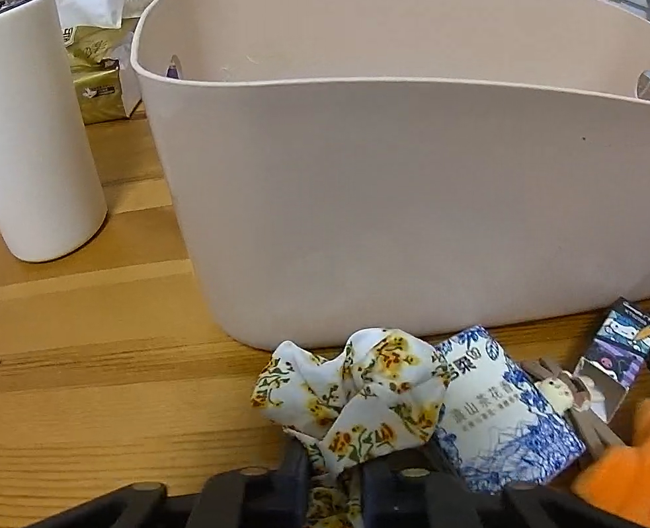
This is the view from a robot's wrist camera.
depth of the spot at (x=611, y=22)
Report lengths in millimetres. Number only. 274
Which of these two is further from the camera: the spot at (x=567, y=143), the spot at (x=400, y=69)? spot at (x=400, y=69)
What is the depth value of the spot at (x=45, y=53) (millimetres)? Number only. 181
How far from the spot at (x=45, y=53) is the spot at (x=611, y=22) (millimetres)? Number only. 342
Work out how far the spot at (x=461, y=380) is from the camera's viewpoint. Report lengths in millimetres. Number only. 160
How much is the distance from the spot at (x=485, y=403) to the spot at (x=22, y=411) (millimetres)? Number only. 183
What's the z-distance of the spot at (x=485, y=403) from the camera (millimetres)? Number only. 154
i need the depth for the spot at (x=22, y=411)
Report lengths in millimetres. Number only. 172
